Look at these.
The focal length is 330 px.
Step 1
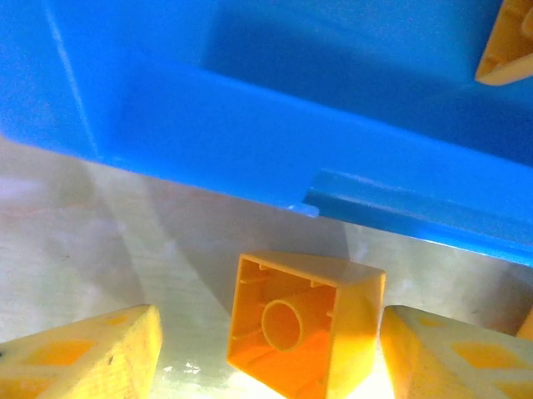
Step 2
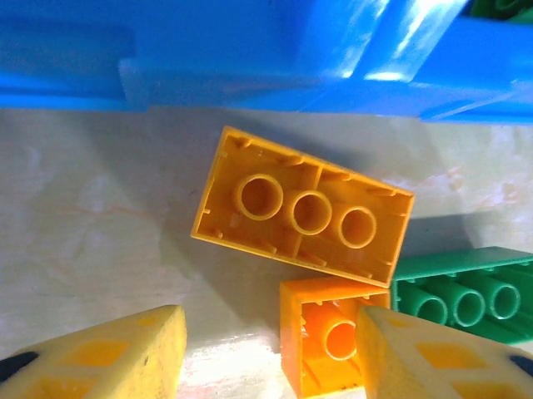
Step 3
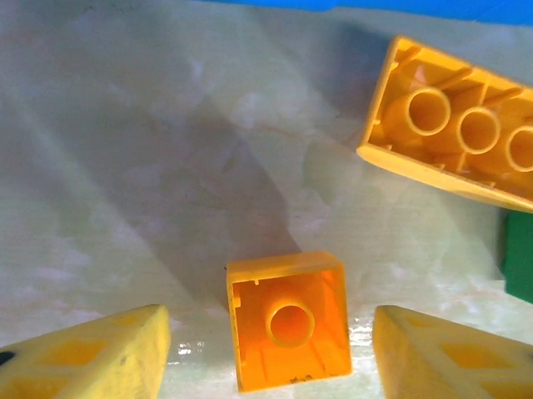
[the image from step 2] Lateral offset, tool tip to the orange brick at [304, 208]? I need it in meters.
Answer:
Something like 0.010 m to the right.
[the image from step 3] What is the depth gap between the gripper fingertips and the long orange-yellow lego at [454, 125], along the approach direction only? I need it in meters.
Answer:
The long orange-yellow lego at [454, 125]: 0.021 m.
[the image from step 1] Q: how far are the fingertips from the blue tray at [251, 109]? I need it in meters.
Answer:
About 0.067 m straight-line.
